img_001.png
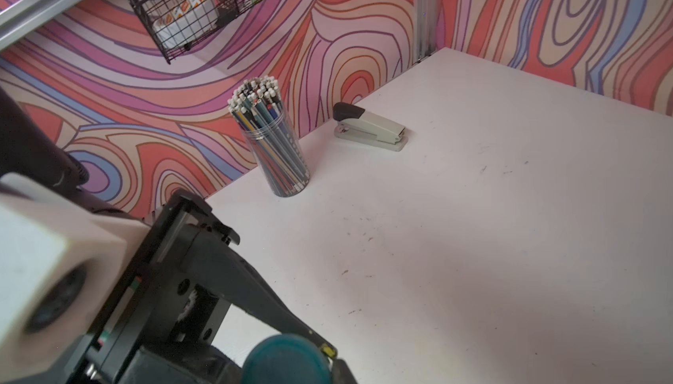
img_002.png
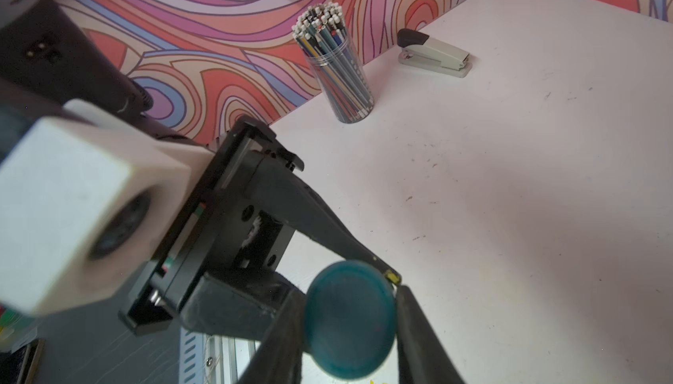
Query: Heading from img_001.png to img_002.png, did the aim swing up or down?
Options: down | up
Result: down
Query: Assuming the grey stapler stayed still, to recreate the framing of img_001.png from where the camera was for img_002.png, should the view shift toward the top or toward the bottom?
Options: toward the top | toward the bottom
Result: toward the top
